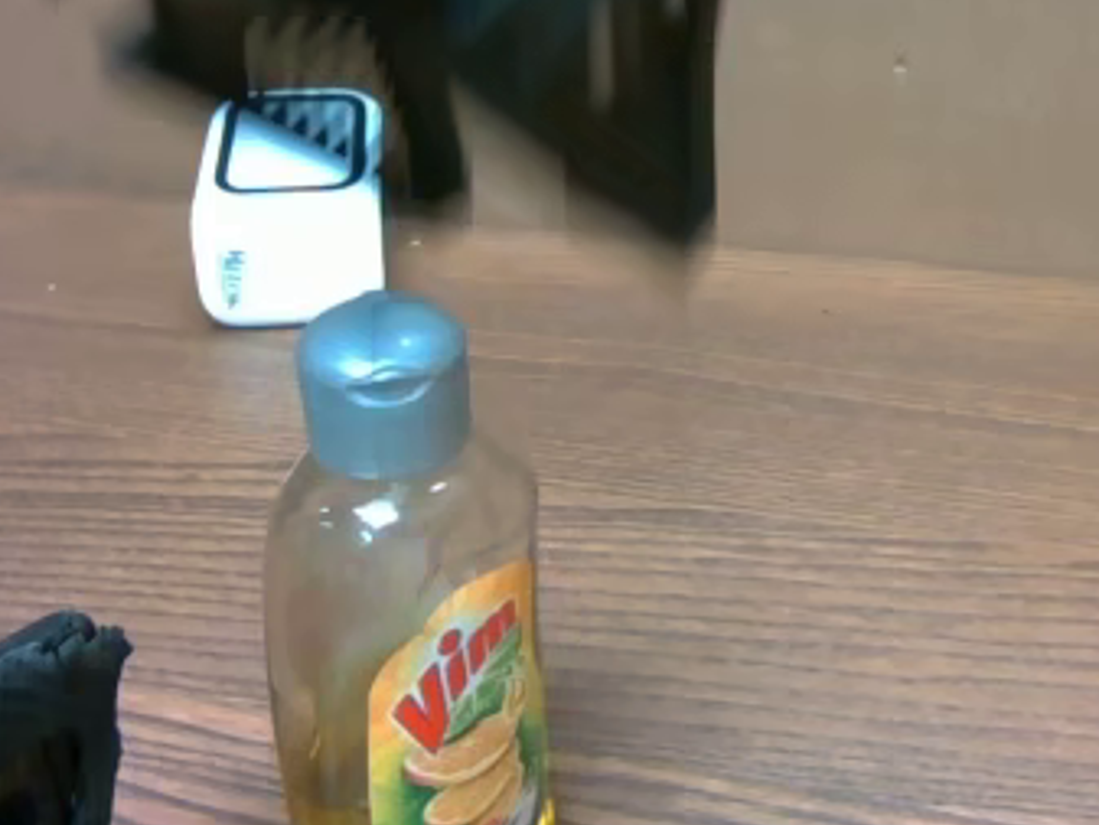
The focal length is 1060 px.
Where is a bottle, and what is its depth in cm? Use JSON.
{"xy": [399, 546], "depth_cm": 19.7}
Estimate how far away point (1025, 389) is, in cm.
49.8
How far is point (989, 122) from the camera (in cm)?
58.4
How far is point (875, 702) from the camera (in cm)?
32.6
